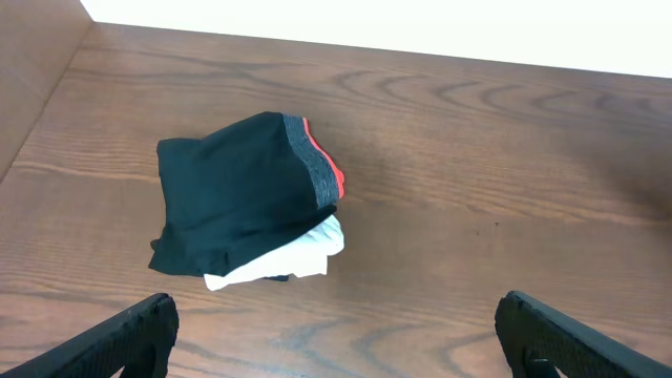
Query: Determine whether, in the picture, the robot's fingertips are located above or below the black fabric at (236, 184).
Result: below
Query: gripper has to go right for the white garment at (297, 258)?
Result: no
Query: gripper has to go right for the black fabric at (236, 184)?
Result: no
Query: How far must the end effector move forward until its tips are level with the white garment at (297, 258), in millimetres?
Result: 314
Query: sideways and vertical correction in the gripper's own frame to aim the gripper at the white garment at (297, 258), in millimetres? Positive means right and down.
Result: (-57, 225)
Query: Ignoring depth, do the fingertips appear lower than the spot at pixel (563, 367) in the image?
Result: no
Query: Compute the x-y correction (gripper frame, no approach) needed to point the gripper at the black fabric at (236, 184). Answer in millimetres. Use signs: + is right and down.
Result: (-134, 119)
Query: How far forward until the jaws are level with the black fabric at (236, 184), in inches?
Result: 13.1
